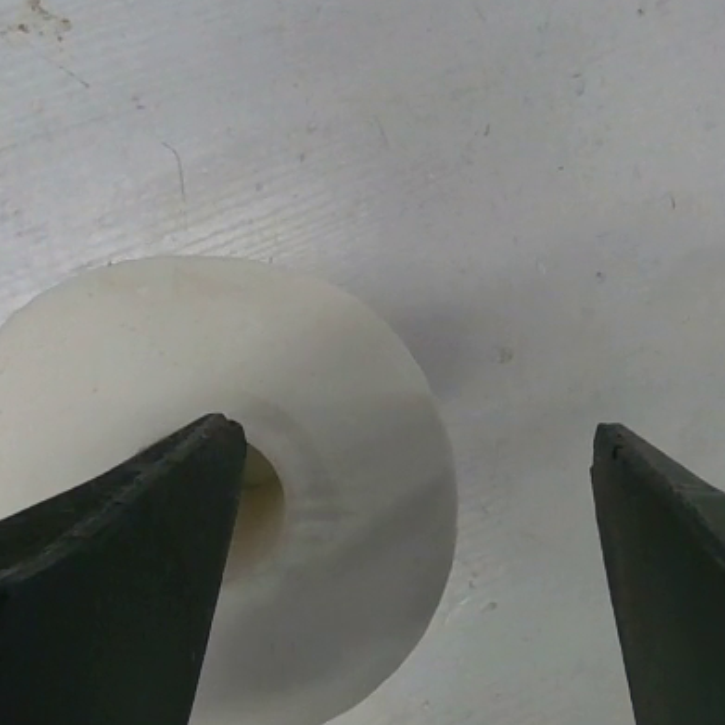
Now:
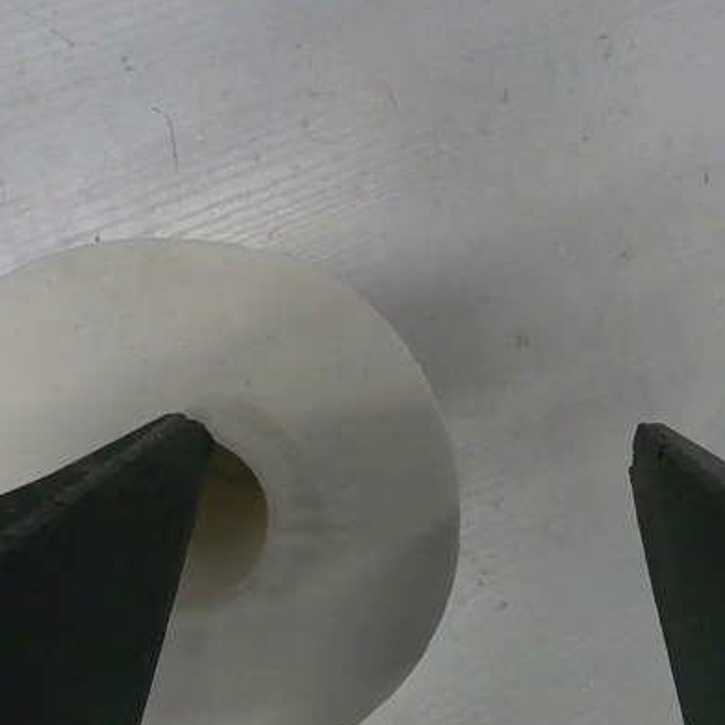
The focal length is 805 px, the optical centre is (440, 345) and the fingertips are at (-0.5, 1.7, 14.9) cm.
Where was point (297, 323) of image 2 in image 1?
[310, 330]
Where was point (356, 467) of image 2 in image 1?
[363, 459]
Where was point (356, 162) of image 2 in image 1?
[351, 191]
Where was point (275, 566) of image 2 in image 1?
[291, 549]
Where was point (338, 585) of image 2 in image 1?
[345, 565]
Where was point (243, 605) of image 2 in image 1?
[263, 585]
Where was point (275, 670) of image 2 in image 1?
[290, 645]
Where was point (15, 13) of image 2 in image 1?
[35, 58]
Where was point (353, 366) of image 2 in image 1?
[361, 367]
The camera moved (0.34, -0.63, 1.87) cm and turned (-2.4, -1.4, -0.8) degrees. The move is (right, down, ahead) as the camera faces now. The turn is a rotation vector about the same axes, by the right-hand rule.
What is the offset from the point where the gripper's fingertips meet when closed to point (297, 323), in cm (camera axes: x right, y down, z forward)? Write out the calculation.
Same point in image 1: (310, 330)
Lens distortion: small
With the camera's turn undone = (310, 330) rotated by (2.4, 1.4, 0.8) degrees = (330, 295)
Shift in x = 330 - 297 = 33 px
Pixels from centre = 330 - 440 = -110 px
Depth = (focal length * move right - pixels from centre * move ahead) / shift = (805 * 0.34 - (-110) * 1.87) / 33 = (273.7 - (-205.7)) / 33 = 479.4 / 33 = 14.5 cm
Right of the camera = (x - centre x) * depth / focal length = (297 - 440) * 14.5 / 805 = -2.6 cm
Down from the camera = (y - centre y) * depth / focal length = (323 - 345) * 14.5 / 805 = -0.4 cm
From the fingertips = (right, down, depth) - fingertips = (-2.6, -0.4, 14.5) - (-0.5, 1.7, 14.9) = (-2.1, -2.1, -0.4) cm
Between the fingers? maybe
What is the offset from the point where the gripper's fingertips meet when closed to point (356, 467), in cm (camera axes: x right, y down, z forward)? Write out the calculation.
Same point in image 1: (363, 459)
Lens distortion: small
With the camera's turn undone = (363, 459) rotated by (2.4, 1.4, 0.8) degrees = (382, 424)
Shift in y = 424 - 467 = -43 px
Pixels from centre = 424 - 345 = 79 px
Depth = (focal length * move down - pixels from centre * move ahead) / shift = (805 * (-0.63) - 79 * 1.87) / (-43) = (-507.15 - 147.73) / (-43) = -654.88 / (-43) = 15.2 cm
Right of the camera = (x - centre x) * depth / focal length = (356 - 440) * 15.2 / 805 = -1.6 cm
Down from the camera = (y - centre y) * depth / focal length = (467 - 345) * 15.2 / 805 = 2.3 cm
From the fingertips = (right, down, depth) - fingertips = (-1.6, 2.3, 15.2) - (-0.5, 1.7, 14.9) = (-1.1, 0.6, 0.3) cm
Between the fingers? yes
